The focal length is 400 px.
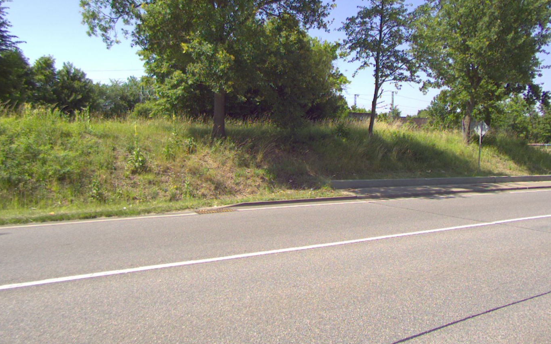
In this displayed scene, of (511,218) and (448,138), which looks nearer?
(511,218)

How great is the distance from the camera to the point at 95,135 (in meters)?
14.2

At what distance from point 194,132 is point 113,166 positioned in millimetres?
4373

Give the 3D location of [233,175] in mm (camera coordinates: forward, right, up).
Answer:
(14601, -1567, -108)

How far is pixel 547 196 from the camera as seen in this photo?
14927 mm

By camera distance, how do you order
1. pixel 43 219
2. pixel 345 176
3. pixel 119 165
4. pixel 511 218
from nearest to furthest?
1. pixel 43 219
2. pixel 511 218
3. pixel 119 165
4. pixel 345 176

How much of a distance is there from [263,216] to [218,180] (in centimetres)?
530

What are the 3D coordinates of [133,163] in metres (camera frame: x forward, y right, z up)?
(12.83, -4.68, 0.25)

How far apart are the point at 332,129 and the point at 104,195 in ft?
40.1

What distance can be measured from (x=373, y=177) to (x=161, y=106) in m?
16.2

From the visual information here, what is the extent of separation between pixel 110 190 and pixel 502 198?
42.2 ft

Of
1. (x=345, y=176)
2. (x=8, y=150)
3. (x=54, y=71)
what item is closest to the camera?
(x=8, y=150)

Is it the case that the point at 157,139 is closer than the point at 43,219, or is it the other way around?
the point at 43,219

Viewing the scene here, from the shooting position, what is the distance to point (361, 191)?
1339 centimetres

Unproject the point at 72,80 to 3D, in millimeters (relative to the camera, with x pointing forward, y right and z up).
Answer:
(49735, -26189, 11382)

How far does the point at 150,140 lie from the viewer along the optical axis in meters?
14.7

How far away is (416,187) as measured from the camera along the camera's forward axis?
15.0 m

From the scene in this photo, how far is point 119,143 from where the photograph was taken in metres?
14.1

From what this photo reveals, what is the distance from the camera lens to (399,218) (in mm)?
9202

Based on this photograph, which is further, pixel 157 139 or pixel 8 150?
pixel 157 139

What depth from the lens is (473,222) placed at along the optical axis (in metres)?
8.81

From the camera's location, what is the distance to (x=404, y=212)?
398 inches

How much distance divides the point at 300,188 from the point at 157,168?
4.86 meters
